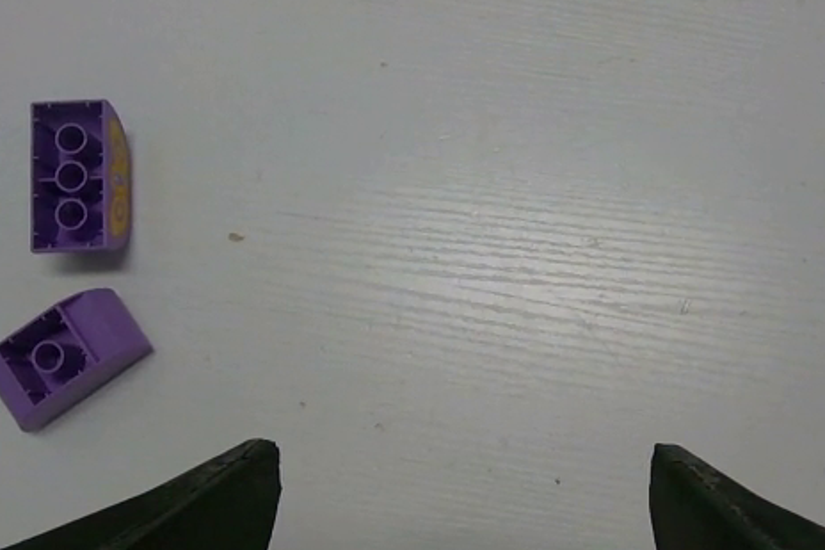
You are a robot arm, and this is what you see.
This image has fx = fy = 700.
<question>I'm curious how wide the purple lego @ (x=86, y=339) is. [centimeters]</question>
<answer>3.6 cm.</answer>
<question>Measure longest side of the purple lego @ (x=86, y=339). [centimeters]</question>
<answer>5.9 cm.</answer>
